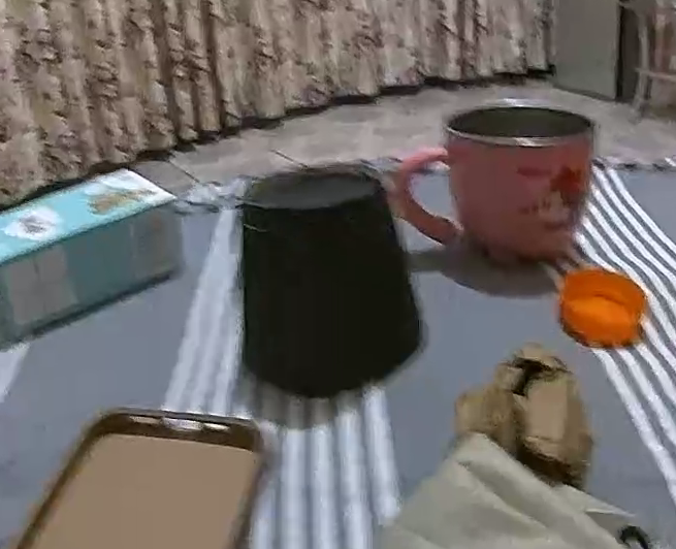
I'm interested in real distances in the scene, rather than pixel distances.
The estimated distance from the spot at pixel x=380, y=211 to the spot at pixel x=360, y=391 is 68 mm.
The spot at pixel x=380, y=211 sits 230 mm from the camera.
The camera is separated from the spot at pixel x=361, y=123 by 2388 mm.
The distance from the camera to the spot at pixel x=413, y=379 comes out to 244 mm.
